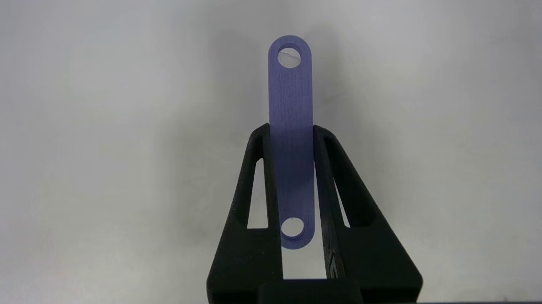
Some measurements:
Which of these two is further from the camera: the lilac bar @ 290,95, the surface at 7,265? The surface at 7,265
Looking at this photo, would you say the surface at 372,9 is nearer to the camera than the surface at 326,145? No
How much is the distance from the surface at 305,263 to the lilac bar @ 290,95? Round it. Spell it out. Nine centimetres
